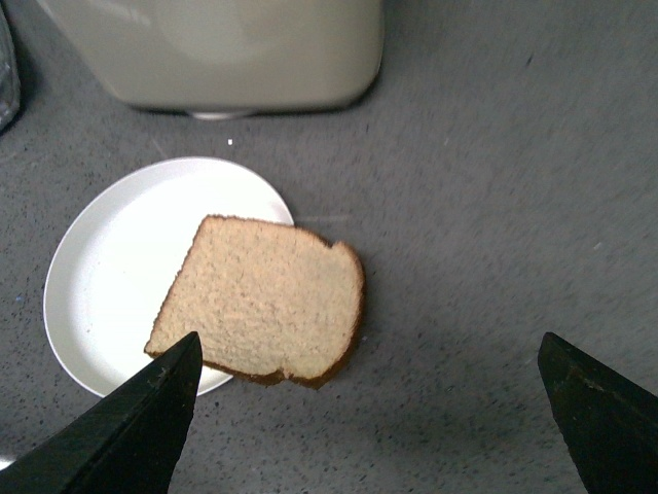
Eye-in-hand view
| the bread left-right relation to gripper | Left. |
| the plate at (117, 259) left-right relation to gripper | Left. |
